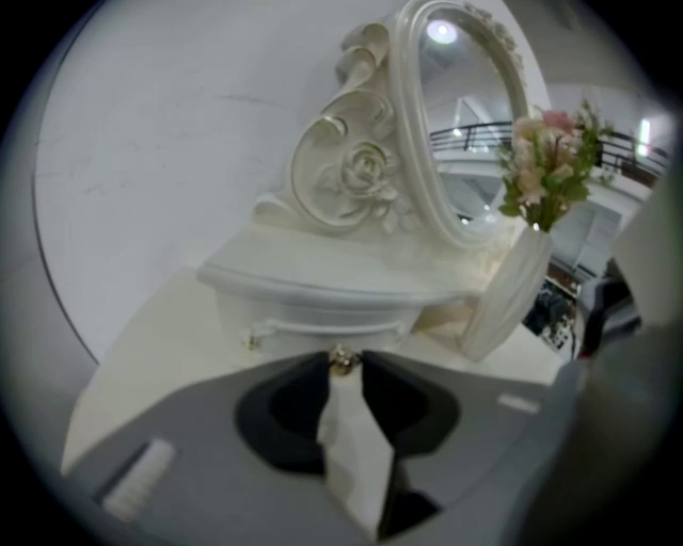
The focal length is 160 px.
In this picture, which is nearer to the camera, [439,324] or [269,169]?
[269,169]

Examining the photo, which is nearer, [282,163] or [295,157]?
[295,157]

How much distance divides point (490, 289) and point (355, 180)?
0.23 m

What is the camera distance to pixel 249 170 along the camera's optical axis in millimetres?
166

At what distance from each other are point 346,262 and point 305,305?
0.224 feet

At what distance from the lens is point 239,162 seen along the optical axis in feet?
0.52

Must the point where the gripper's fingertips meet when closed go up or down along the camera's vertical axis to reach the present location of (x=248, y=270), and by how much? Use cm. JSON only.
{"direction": "up", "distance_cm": 5.5}

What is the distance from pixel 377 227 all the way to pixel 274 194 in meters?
0.14

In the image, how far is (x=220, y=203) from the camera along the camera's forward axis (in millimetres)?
171

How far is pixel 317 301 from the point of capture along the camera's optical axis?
0.09m

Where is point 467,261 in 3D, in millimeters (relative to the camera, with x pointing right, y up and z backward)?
(300, 27, -329)

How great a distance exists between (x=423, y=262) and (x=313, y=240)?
0.21 meters

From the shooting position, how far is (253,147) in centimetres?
15.5

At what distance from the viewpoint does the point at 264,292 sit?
0.08 meters

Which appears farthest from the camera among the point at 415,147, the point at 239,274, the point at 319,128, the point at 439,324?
the point at 439,324

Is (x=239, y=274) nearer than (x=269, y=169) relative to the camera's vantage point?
Yes

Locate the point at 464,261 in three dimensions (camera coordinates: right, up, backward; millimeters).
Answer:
(286, 26, -325)

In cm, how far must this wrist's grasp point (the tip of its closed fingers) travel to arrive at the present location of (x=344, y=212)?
15.8

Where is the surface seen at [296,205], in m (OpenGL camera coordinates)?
(-0.053, 0.078, -0.173)

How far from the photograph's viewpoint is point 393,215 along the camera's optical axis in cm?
22.4

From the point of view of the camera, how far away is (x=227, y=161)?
15.2 cm

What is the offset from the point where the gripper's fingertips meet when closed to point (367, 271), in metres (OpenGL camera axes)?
(0.015, 0.055, -0.034)

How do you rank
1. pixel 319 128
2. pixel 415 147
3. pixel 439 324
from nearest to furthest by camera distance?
pixel 319 128 → pixel 415 147 → pixel 439 324

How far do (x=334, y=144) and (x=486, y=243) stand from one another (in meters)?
0.42

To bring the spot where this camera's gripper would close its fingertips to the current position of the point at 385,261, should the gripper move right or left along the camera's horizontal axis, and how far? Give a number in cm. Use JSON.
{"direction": "right", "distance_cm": 4.5}

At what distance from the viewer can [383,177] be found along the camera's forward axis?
18.8cm

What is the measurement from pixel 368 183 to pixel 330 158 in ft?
0.17
